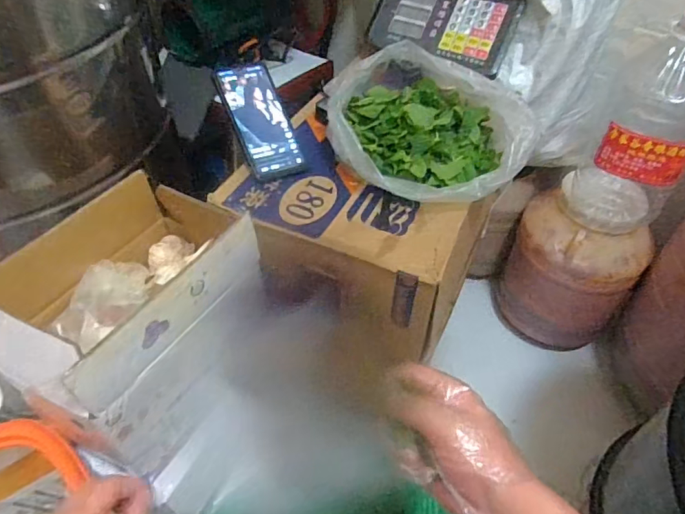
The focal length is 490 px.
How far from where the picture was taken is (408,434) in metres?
0.38

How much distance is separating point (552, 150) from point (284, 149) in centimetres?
56.2

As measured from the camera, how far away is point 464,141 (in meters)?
0.64

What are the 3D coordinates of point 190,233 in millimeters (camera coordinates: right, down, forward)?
(-206, -33, 687)

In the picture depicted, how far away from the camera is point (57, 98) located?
597 mm

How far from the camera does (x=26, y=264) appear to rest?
54.2 centimetres

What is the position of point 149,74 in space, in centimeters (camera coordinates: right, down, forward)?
(-25.9, -24.6, 68.1)

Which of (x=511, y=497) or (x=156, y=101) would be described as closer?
(x=511, y=497)

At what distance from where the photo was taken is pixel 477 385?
1.19 metres

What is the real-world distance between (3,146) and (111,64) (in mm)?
155

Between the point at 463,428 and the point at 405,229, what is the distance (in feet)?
0.98

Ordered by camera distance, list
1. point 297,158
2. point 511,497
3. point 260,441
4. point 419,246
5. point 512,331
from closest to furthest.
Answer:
point 511,497
point 419,246
point 297,158
point 260,441
point 512,331

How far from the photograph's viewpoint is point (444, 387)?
1.301ft

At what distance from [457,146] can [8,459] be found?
0.70 metres

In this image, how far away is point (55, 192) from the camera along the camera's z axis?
634 millimetres

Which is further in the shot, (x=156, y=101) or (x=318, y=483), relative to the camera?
(x=318, y=483)

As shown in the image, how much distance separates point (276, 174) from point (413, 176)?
17.7 centimetres

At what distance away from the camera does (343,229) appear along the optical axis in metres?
0.61

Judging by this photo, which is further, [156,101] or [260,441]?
[260,441]

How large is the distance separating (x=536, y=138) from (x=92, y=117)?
718 mm

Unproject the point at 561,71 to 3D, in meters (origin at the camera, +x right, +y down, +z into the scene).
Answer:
(0.367, -0.310, 0.802)

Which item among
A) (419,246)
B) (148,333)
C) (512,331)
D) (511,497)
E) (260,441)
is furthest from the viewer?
(512,331)

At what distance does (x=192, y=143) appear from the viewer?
950 mm
